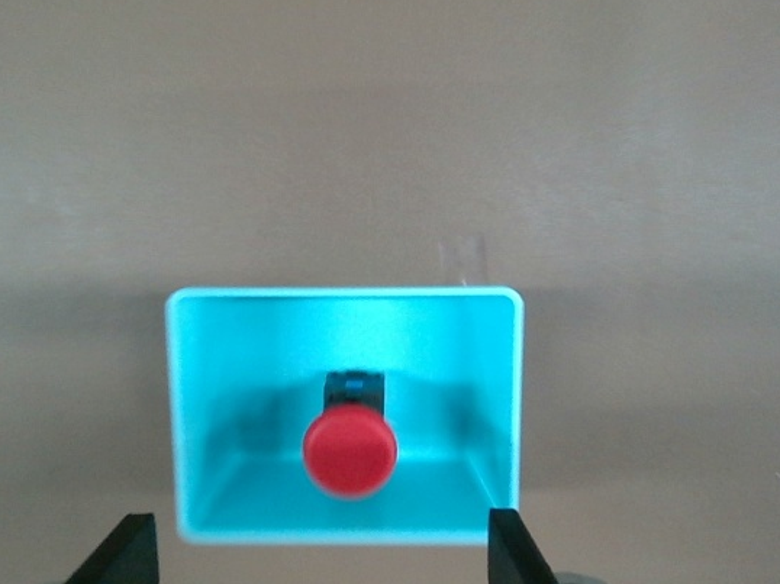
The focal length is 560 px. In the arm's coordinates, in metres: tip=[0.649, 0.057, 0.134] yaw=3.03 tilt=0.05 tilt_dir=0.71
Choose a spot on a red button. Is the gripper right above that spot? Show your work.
Red button: pixel (348, 447)
Going straight down, the gripper lands at: (339, 455)
Error right in the picture ≈ 0.004 m
Error up in the picture ≈ 0.003 m
Picture right, in the arm's axes = (cos(yaw), sin(yaw)) = (cos(3.03), sin(3.03)) = (-0.994, 0.111)
Picture up, in the arm's axes = (-sin(yaw), cos(yaw)) = (-0.111, -0.994)
Move = error right * picture right + error up * picture up = 0.004 * (-0.994, 0.111) + 0.003 * (-0.111, -0.994) = (-0.004, -0.003) m
Target = tip + move = (0.649, 0.057) + (-0.004, -0.003) = (0.645, 0.054) m
Length of the move = sqrt((-0.004)^2 + (-0.003)^2) = 0.005 m
Lined up (within 0.02 m)? 0.005 < 0.02, so yes
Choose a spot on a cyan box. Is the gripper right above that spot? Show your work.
Cyan box: pixel (255, 352)
Going straight down, the gripper lands at: (339, 455)
Error right in the picture ≈ -0.049 m
Error up in the picture ≈ 0.025 m
Picture right, in the arm's axes = (cos(yaw), sin(yaw)) = (cos(3.03), sin(3.03)) = (-0.994, 0.111)
Picture up, in the arm's axes = (-sin(yaw), cos(yaw)) = (-0.111, -0.994)
Move = error right * picture right + error up * picture up = -0.049 * (-0.994, 0.111) + 0.025 * (-0.111, -0.994) = (0.046, -0.030) m
Target = tip + move = (0.649, 0.057) + (0.046, -0.030) = (0.695, 0.027) m
Length of the move = sqrt(0.046^2 + (-0.030)^2) = 0.055 m
Lined up (within 0.02 m)? 0.055 >= 0.02, so no
